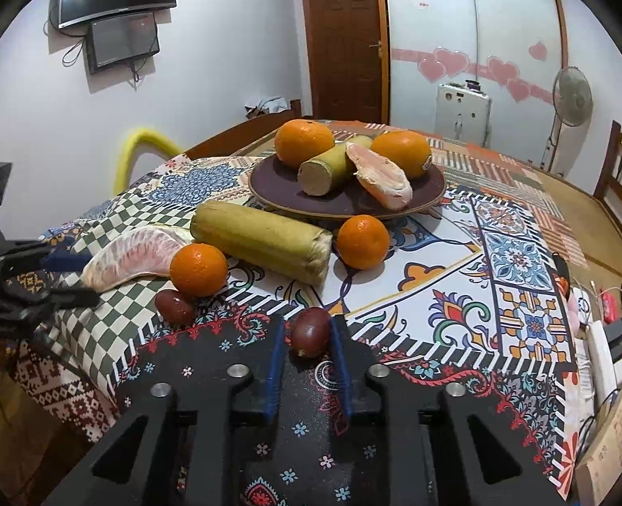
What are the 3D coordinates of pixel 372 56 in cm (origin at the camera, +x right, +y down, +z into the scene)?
(62.2, -196.8, 190.8)

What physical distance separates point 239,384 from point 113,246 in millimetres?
185

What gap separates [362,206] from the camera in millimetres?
204

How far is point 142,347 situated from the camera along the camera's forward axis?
0.12m

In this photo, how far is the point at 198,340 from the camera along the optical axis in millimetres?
127

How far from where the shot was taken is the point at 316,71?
7.385ft

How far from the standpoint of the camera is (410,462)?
3.9cm

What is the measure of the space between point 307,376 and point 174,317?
0.08m

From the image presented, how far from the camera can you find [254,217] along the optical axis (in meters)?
0.16

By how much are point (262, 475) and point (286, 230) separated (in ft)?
0.41

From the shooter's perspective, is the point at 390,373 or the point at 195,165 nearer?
the point at 390,373

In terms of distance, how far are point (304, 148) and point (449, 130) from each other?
5.337 feet

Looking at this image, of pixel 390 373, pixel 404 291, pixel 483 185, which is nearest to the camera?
pixel 390 373

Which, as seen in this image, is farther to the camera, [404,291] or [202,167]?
[202,167]

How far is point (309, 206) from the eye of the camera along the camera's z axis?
0.21 metres

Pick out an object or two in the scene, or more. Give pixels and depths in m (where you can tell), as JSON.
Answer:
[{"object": "small dark red fruit", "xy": [311, 332], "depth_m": 0.112}, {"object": "small orange", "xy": [198, 270], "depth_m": 0.133}, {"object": "fan", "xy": [572, 97]}, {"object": "brown door", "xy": [345, 52], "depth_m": 1.991}, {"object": "black flowery cloth", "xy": [312, 432], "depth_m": 0.088}]

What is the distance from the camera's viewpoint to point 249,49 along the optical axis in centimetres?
151.0

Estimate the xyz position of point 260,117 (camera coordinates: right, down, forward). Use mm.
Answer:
(-222, -616, 1017)
